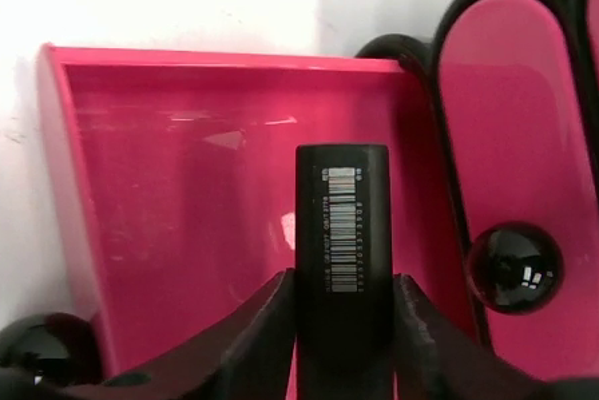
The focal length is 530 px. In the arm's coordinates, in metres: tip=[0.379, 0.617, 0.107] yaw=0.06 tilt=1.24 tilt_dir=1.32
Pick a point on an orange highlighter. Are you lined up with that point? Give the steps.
Orange highlighter: at (342, 240)
Where the gripper would land, going straight down: (343, 285)
Gap right in the image ≈ -0.011 m
Gap up in the image ≈ 0.009 m
Image right, in the arm's axes = (cos(yaw), sin(yaw)) = (cos(0.06), sin(0.06)) = (0.998, 0.060)
Image up, in the arm's axes = (-sin(yaw), cos(yaw)) = (-0.060, 0.998)
Move = gap right · image right + gap up · image up = -0.011 · (0.998, 0.060) + 0.009 · (-0.060, 0.998) = (-0.012, 0.008) m
Target = tip + move = (0.379, 0.617) + (-0.012, 0.008) = (0.367, 0.625) m
Length of the move = √((-0.012)² + 0.008²) = 0.014 m
Lined up (within 0.02 m)? 0.014 < 0.02, so yes
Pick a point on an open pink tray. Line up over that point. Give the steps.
Open pink tray: at (178, 166)
Where the gripper would land, going straight down: (343, 285)
Gap right in the image ≈ -0.026 m
Gap up in the image ≈ 0.046 m
Image right, in the arm's axes = (cos(yaw), sin(yaw)) = (cos(0.06), sin(0.06)) = (0.998, 0.060)
Image up, in the arm's axes = (-sin(yaw), cos(yaw)) = (-0.060, 0.998)
Move = gap right · image right + gap up · image up = -0.026 · (0.998, 0.060) + 0.046 · (-0.060, 0.998) = (-0.029, 0.044) m
Target = tip + move = (0.379, 0.617) + (-0.029, 0.044) = (0.350, 0.661) m
Length of the move = √((-0.029)² + 0.044²) = 0.053 m
Already lined up (within 0.02 m)? 0.053 ≥ 0.02, so no
